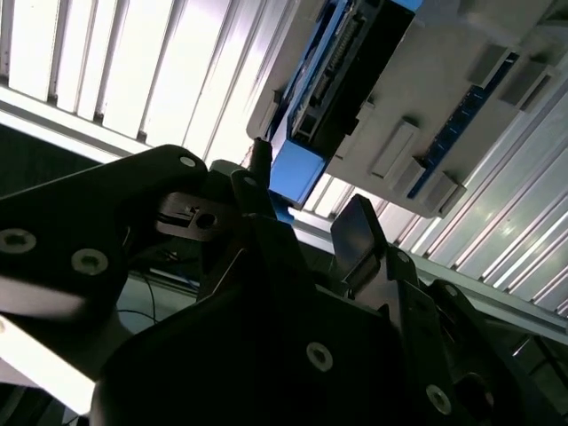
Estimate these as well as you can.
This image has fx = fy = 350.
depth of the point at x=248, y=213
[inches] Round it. ~4in.
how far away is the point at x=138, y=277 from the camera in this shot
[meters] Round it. ~1.27m.
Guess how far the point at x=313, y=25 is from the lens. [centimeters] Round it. ~26cm.
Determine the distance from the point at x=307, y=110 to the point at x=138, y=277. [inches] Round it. ~50in.
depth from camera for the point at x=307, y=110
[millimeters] ~155mm.
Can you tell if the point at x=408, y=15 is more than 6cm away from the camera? Yes.
